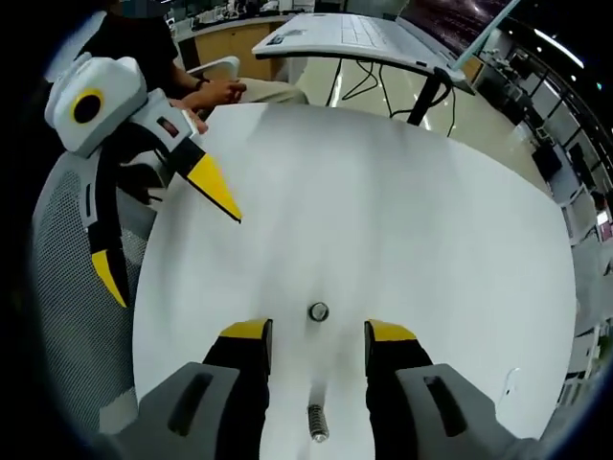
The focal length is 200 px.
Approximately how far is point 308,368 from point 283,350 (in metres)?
0.031

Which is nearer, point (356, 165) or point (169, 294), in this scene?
point (169, 294)

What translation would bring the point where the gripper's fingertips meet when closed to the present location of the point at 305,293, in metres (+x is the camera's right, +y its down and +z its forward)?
(-0.013, -0.002, 0.072)

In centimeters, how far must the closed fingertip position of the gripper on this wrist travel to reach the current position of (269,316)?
8.0

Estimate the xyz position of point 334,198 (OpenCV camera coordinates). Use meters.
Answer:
(0.024, -0.042, 0.238)

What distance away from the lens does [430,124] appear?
1529 mm

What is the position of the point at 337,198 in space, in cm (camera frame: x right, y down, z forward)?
(2.8, -4.2, 23.8)

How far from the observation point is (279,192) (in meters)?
0.237

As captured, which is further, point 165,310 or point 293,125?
point 293,125

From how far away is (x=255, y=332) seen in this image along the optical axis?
0.090 m

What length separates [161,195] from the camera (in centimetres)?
23.7

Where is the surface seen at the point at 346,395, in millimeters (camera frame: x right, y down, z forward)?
(33, 166, 159)

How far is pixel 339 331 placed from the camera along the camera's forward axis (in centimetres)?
18.5

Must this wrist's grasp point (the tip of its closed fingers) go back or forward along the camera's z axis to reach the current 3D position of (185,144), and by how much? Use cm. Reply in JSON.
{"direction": "back", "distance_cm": 1.9}

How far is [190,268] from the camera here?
19.7 cm

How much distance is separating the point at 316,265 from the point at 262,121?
244 millimetres

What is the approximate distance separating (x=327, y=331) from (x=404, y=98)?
2314 mm

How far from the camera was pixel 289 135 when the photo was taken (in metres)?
0.274

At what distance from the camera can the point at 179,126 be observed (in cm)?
10.5

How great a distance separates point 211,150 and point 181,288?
0.200 m

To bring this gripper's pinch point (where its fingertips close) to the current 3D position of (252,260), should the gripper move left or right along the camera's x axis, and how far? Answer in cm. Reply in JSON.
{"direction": "left", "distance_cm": 6.9}

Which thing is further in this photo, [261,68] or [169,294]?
[261,68]

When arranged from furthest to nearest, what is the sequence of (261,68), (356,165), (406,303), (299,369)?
(261,68)
(356,165)
(406,303)
(299,369)

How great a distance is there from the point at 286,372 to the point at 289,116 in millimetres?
353

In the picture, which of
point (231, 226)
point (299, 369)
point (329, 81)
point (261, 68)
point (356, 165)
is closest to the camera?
point (299, 369)

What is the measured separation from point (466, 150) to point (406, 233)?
0.904 ft

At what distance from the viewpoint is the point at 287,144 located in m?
0.266
